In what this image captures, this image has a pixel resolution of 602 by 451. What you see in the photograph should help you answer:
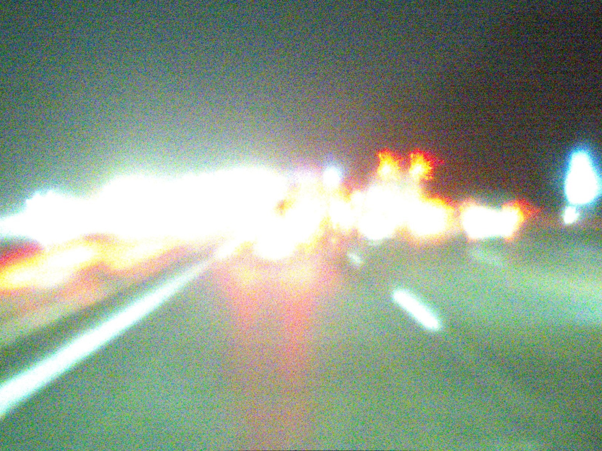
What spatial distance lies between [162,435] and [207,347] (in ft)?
16.2

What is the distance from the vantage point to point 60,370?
11747 millimetres

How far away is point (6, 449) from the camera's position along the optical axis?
8018 millimetres

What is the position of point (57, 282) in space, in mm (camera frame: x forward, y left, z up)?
(29416, 5549, -1280)

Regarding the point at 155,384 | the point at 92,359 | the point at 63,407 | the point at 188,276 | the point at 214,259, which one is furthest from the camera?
the point at 214,259

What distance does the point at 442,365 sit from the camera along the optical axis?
1198 centimetres

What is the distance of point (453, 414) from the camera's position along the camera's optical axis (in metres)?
9.27

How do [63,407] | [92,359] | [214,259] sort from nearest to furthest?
[63,407], [92,359], [214,259]

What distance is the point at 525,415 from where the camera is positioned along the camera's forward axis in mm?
9417

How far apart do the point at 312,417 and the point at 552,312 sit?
9.73 metres

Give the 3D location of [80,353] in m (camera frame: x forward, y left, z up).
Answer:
(13.09, 2.23, -1.29)

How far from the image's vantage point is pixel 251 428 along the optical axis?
8804 mm

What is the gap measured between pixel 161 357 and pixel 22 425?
381 cm

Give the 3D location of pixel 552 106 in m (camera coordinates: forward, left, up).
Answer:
(65.22, -12.76, 6.01)

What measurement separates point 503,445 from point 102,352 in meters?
6.25

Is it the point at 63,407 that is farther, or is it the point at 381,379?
the point at 381,379

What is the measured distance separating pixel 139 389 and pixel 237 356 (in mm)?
2489

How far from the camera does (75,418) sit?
9104mm

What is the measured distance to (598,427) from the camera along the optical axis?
29.2ft

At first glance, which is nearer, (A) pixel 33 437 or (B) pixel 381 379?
(A) pixel 33 437

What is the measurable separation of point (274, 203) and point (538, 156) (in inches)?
1515

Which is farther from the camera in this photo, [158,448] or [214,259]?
[214,259]

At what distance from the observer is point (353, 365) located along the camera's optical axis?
40.6 feet
